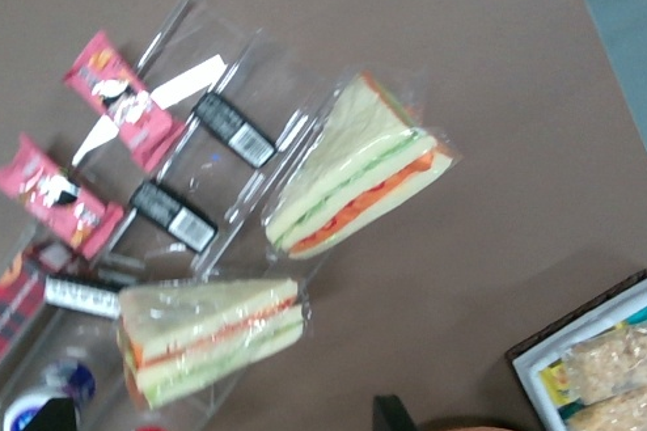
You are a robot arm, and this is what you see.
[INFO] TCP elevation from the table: 40.6 cm
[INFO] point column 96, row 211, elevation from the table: 6.5 cm
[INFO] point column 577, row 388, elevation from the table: 6.0 cm
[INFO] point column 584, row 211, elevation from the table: 0.0 cm
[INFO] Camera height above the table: 55.3 cm
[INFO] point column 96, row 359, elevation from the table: 1.9 cm
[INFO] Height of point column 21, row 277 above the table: 11.3 cm
